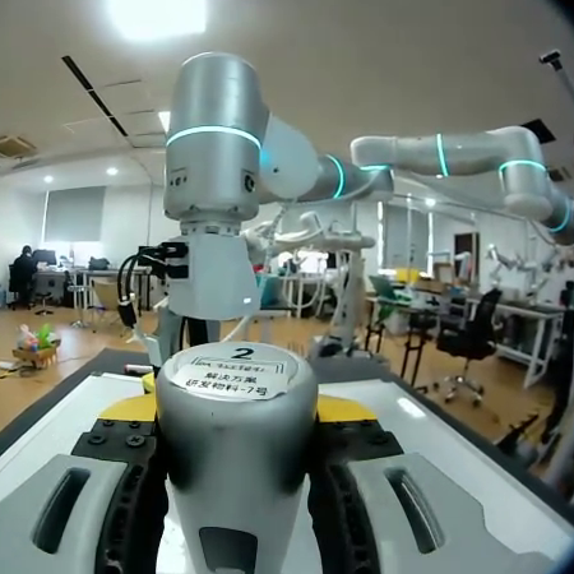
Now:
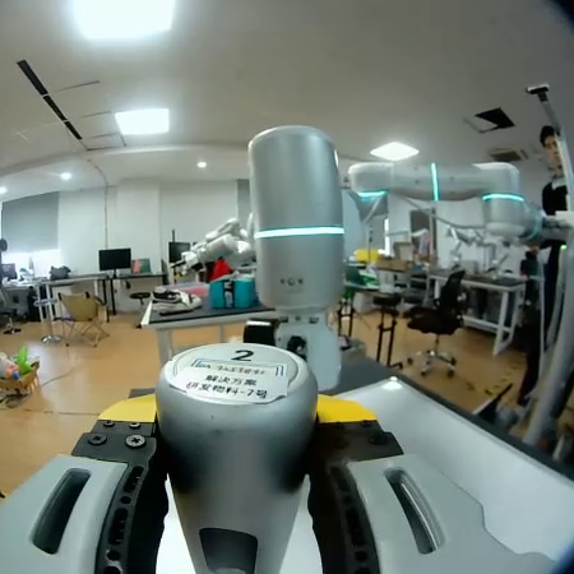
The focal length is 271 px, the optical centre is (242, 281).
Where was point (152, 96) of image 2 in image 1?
hidden
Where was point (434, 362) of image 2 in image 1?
[460, 390]
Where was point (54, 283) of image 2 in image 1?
[91, 273]
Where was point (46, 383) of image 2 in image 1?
[64, 361]
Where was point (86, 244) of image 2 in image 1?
[127, 239]
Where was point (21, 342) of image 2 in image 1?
[48, 322]
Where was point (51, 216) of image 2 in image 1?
[96, 209]
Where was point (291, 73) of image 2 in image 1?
[328, 78]
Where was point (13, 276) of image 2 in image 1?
[52, 262]
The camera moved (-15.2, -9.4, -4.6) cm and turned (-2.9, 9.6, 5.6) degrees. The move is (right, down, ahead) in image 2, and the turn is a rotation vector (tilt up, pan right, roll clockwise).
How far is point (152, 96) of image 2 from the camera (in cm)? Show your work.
Same point in image 1: hidden, so can't triangulate
Depth by eye ≈ 206.3 cm
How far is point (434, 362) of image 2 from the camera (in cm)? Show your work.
Same point in image 1: (460, 390)
Lens distortion: too large to triangulate
Depth by eye ≈ 201.7 cm
